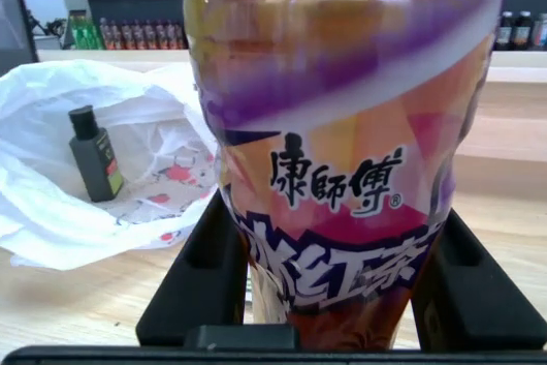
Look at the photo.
[request] I need the width of the bottle at [91, 148].
[reply] Maybe 5.5 cm.
[request] Give me the longest visible dimension of the bottle at [91, 148].
[reply] That's around 13.2 cm.
[request] The white plastic shopping bag is how far from the camera?
[reply] I'd say 32.6 cm.
